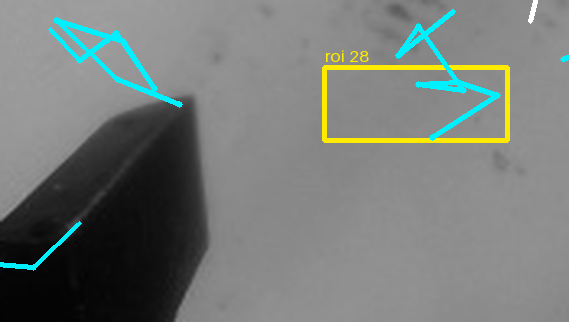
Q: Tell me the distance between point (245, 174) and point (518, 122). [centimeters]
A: 12.7 cm.
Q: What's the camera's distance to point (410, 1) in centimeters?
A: 30.8 cm.
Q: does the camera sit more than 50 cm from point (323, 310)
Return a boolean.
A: False
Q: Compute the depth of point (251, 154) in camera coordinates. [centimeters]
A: 33.1 cm.
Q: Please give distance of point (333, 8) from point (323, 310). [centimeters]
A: 13.8 cm.
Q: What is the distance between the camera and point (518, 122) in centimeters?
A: 30.2 cm.
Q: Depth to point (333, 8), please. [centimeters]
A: 31.7 cm.
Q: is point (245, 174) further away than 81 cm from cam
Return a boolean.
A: False
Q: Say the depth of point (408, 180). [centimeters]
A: 31.6 cm.
